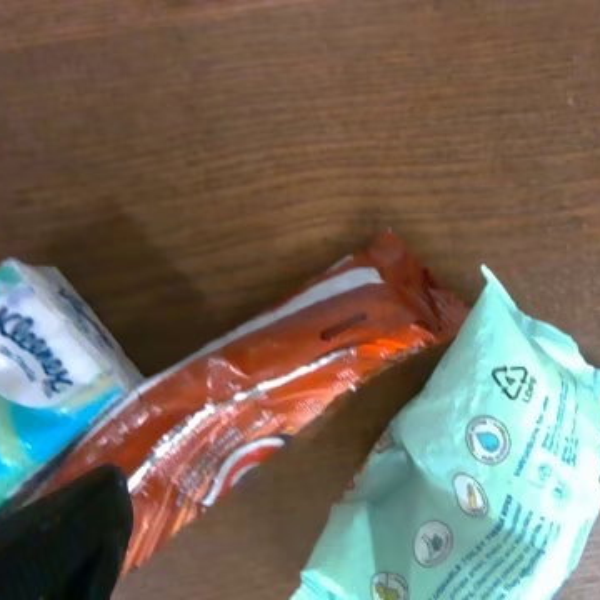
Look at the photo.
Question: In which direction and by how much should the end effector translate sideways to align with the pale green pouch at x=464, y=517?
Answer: Around 2.3 cm to the right.

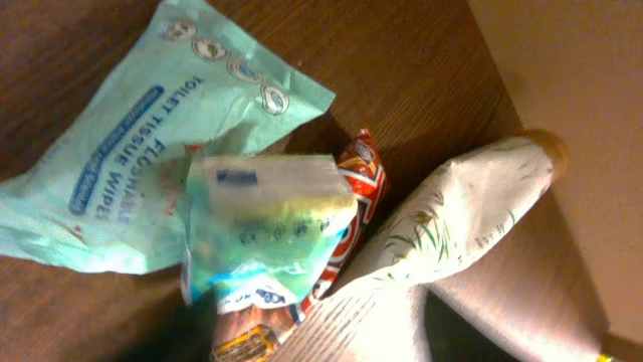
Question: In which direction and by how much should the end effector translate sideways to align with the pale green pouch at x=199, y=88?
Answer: Around 4.1 cm to the left.

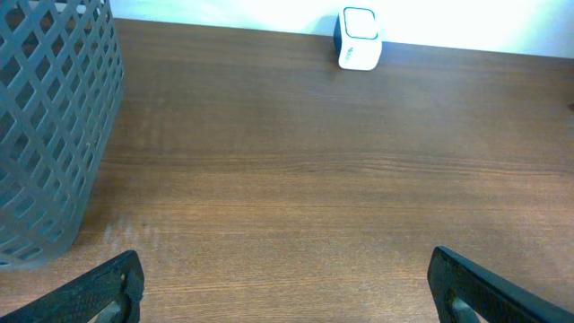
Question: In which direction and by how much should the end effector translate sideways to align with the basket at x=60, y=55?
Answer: Around 21.9 cm to the left.

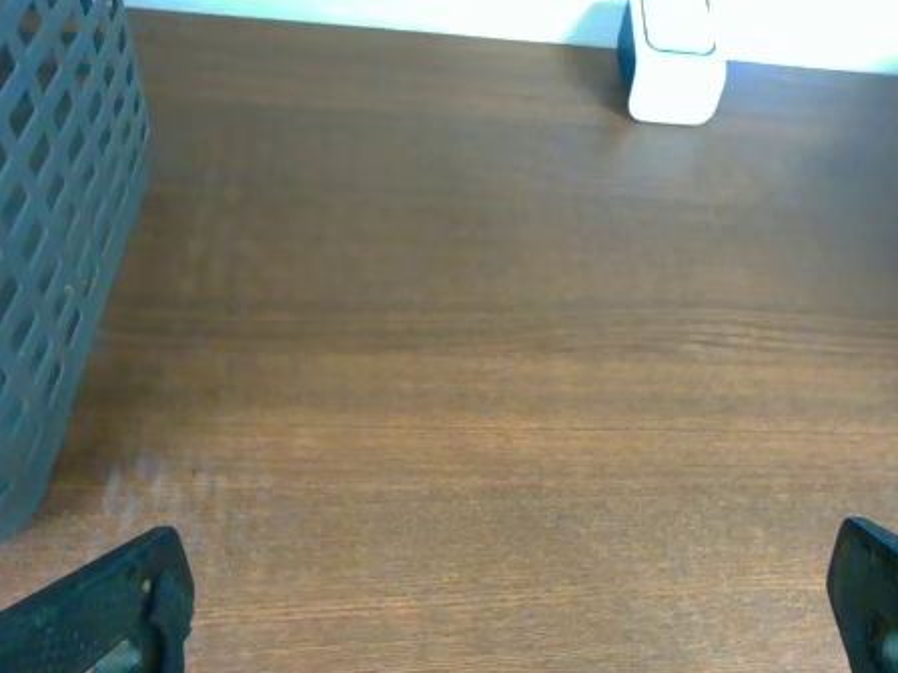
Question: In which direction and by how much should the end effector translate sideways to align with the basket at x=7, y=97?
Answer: Around 21.8 cm to the left.

